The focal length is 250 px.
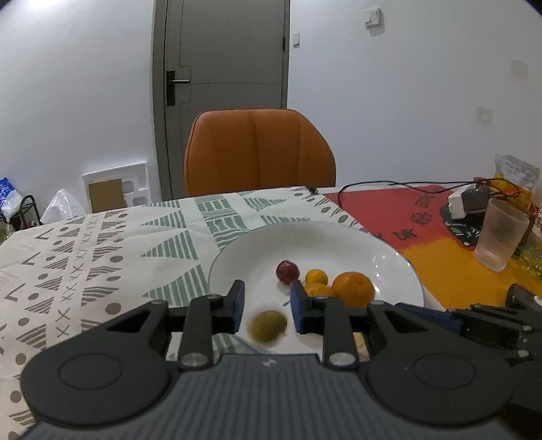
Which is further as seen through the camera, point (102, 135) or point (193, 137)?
point (102, 135)

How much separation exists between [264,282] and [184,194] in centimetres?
151.0

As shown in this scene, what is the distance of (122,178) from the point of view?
1394 millimetres

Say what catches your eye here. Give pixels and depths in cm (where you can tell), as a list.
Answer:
- white plate [237,250]: 26.6 cm
- blurred green fruit [268,326]

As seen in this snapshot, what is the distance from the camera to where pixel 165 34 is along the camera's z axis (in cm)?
110.0

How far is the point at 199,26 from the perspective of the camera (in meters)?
1.151

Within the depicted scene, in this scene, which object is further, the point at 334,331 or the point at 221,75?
the point at 221,75

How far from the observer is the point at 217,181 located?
0.658 meters

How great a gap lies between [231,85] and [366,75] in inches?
34.58

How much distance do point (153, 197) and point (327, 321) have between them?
66.16 inches

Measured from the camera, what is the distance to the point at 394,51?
2.299 ft

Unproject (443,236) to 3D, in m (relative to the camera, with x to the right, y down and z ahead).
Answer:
(0.321, 0.018, 0.381)

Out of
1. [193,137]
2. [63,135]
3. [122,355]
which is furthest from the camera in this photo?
[63,135]

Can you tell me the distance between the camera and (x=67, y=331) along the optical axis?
175mm

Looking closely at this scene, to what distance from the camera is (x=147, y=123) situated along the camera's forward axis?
1335mm

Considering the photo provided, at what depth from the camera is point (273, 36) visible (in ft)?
4.379

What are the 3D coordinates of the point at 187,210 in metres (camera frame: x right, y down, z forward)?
(-0.139, -0.026, 0.414)

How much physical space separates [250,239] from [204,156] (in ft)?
1.369
